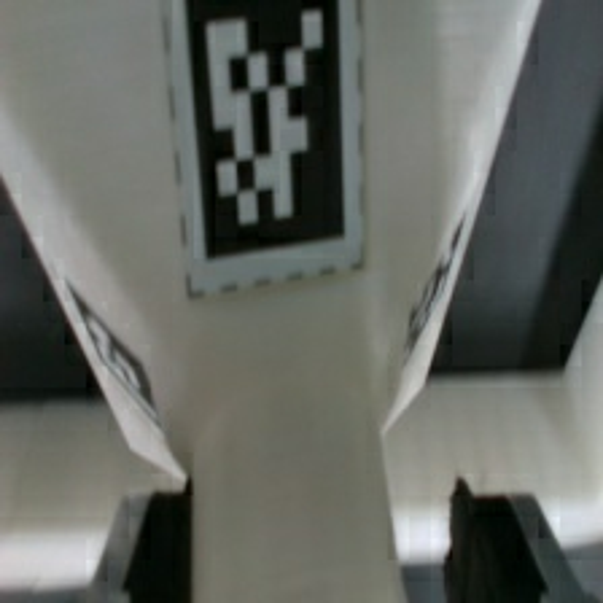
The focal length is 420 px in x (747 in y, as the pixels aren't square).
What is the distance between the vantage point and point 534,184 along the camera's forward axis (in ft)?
0.40

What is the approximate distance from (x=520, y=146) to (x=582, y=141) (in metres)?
0.02

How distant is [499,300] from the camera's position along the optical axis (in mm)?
141

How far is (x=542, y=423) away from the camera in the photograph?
4.88 inches

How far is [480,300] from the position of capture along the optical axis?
14.1cm

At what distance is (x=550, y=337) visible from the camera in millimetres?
144

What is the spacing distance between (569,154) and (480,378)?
0.139 feet

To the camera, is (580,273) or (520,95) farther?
(580,273)

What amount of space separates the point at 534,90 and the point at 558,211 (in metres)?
0.03

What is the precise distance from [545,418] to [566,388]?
0.01 metres

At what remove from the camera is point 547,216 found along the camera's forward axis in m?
0.13

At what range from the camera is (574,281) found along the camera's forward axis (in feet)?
0.45

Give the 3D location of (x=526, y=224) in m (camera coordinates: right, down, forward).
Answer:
(0.066, -0.012, 0.128)

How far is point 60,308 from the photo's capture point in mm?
137

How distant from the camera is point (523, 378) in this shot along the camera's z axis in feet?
0.42

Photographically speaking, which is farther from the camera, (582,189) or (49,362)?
(49,362)

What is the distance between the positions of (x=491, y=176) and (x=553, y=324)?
1.93 inches

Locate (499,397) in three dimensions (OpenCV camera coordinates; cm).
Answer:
(5.8, 1.7, 12.7)

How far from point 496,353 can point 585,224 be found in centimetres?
3.3

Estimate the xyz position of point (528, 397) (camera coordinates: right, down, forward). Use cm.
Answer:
(6.7, 1.7, 12.7)
